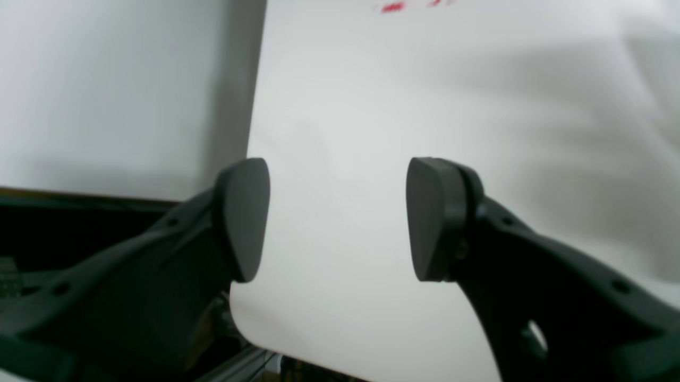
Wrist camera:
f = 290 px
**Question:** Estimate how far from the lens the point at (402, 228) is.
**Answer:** 10.9 inches

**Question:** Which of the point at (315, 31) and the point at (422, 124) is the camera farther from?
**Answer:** The point at (315, 31)

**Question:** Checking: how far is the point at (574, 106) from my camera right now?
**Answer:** 9.1 inches

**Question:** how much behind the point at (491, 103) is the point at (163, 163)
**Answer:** 7.5 inches

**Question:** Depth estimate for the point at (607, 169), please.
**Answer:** 8.6 inches

